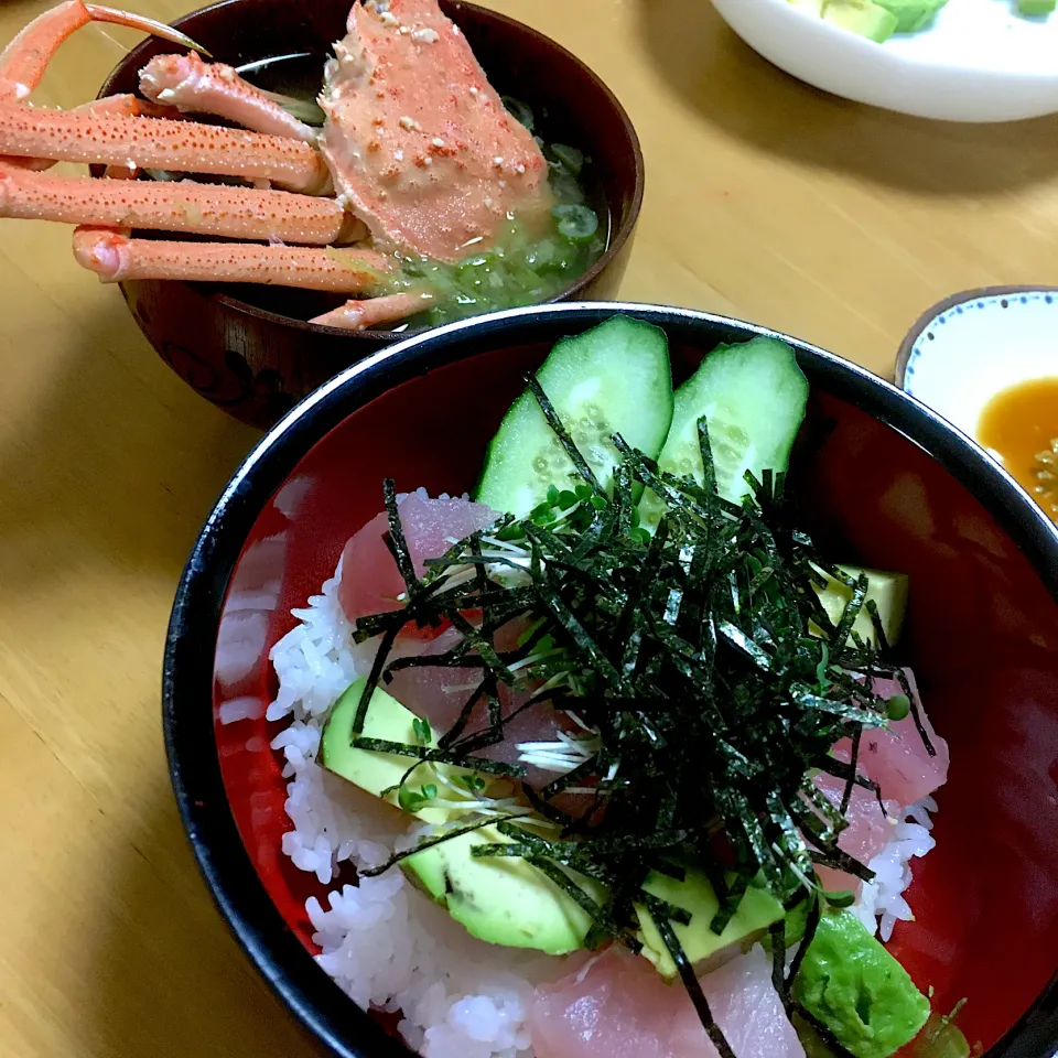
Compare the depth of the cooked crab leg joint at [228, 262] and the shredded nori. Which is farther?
the cooked crab leg joint
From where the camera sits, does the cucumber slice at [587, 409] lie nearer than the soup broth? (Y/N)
Y
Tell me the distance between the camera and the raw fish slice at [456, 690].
26.7 centimetres
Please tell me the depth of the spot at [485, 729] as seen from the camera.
26.2 centimetres
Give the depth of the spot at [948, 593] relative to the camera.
28.3 centimetres
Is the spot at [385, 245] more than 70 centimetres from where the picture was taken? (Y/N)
N
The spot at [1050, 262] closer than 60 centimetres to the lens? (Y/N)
Y
